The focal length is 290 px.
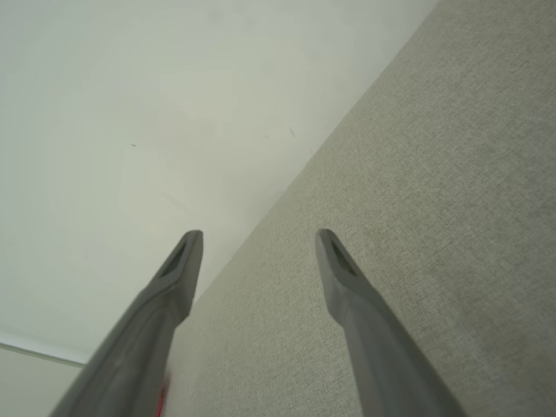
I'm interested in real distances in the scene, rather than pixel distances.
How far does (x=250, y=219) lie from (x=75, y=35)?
1.444 feet

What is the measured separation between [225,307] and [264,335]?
0.414 ft

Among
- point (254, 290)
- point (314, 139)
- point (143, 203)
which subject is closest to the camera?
point (254, 290)

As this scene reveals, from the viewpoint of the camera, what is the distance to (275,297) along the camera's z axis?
28.1 centimetres

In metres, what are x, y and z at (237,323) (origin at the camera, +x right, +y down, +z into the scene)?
(-0.048, 0.133, 0.327)

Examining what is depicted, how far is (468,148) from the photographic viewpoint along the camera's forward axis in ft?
0.57

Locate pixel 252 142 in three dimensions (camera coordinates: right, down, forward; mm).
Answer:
(-48, -123, 523)

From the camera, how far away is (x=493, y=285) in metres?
0.13

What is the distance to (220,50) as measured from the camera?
432 mm

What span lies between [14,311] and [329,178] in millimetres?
1032

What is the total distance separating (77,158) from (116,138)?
3.87 inches

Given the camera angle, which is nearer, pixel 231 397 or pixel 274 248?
pixel 231 397

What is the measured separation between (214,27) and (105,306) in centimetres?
78.5

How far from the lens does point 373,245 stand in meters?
0.20

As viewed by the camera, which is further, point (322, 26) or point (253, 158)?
point (253, 158)

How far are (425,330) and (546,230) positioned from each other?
2.85 inches

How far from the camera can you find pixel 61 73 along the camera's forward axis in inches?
17.30

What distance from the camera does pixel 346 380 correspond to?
0.17 m

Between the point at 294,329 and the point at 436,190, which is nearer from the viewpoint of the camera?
the point at 436,190

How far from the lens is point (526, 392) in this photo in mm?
108

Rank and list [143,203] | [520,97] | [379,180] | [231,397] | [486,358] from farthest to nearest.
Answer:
[143,203]
[231,397]
[379,180]
[520,97]
[486,358]

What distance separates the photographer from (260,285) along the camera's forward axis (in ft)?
1.05

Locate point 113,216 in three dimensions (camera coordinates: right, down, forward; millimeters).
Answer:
(-364, 19, 611)
